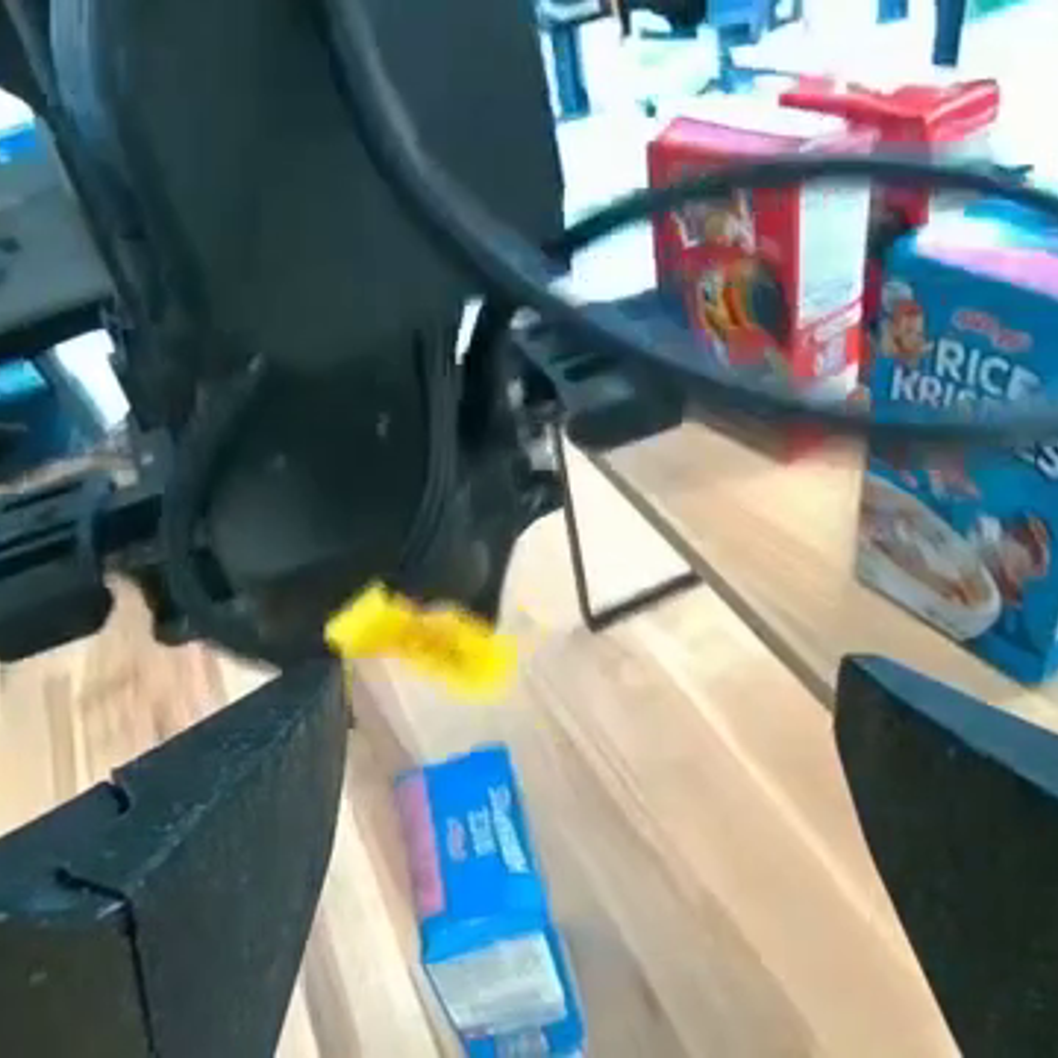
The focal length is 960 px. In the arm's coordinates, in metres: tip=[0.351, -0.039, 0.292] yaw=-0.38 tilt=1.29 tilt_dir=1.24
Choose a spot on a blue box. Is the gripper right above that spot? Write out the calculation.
Blue box: at (495, 883)
Spot straight below the gripper: below the picture
Gap right in the picture: about -0.048 m
Gap up in the picture: about 0.093 m
Picture right, in the arm's axes = (cos(yaw), sin(yaw)) = (cos(-0.38), sin(-0.38)) = (0.929, -0.371)
Picture up, in the arm's axes = (-sin(yaw), cos(yaw)) = (0.371, 0.929)
Move = gap right * picture right + gap up * picture up = -0.048 * (0.929, -0.371) + 0.093 * (0.371, 0.929) = (-0.010, 0.104) m
New position = tip + move = (0.351, -0.039) + (-0.010, 0.104) = (0.341, 0.065) m
Length of the move = sqrt((-0.010)^2 + 0.104^2) = 0.104 m
Lined up (within 0.02 m)? 0.104 >= 0.02, so no
